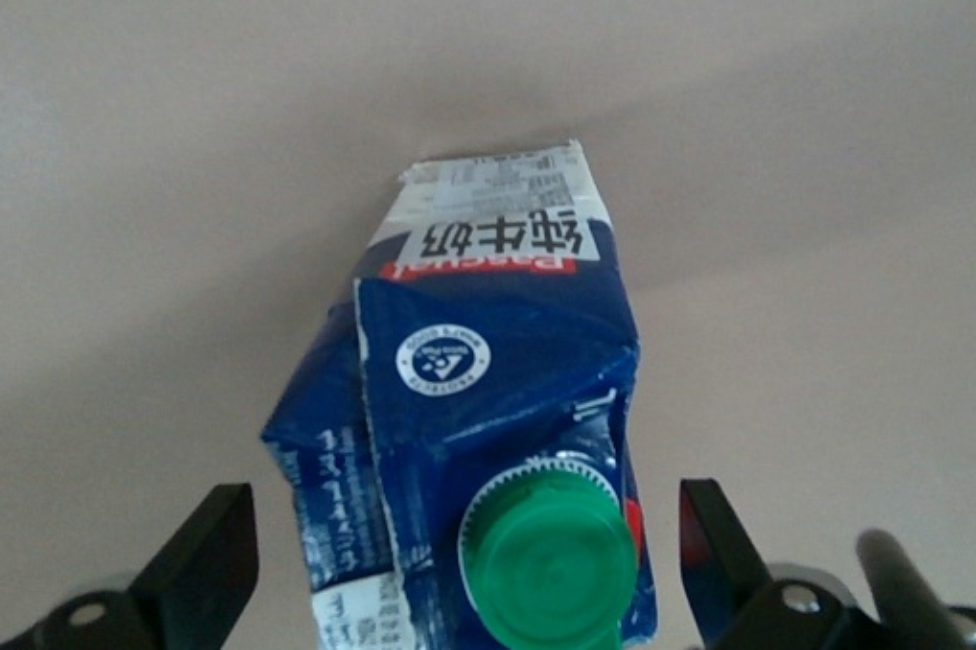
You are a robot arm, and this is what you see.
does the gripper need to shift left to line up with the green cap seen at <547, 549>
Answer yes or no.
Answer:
No.
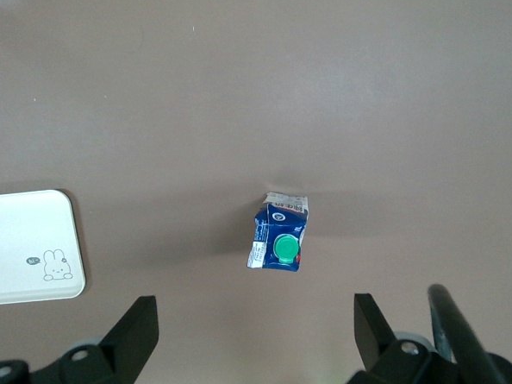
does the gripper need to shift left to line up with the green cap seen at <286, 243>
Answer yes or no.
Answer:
No.
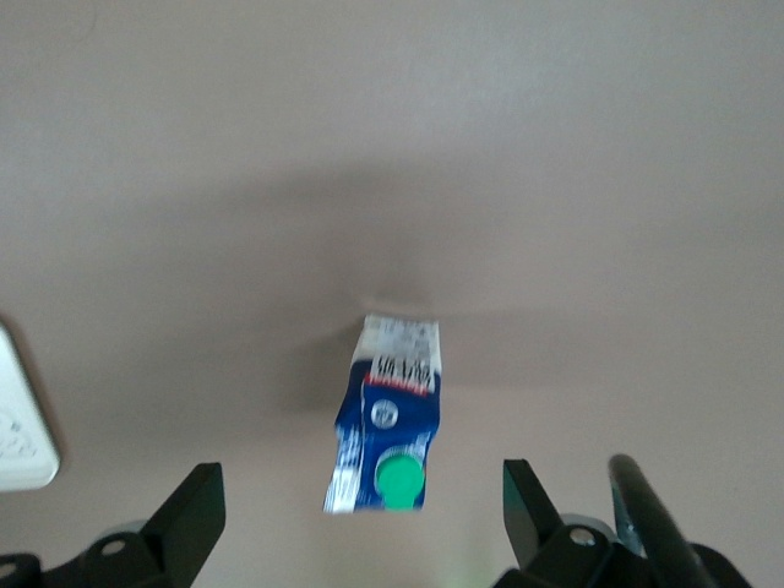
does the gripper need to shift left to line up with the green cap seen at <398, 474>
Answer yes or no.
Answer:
No.
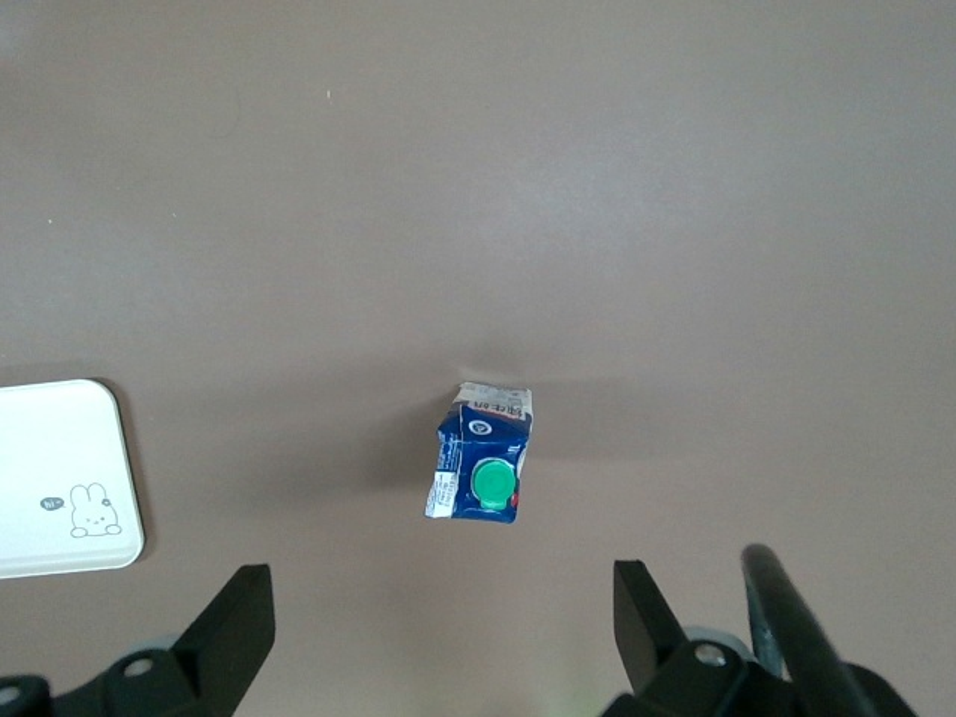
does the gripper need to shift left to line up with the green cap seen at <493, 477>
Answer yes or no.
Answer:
No.
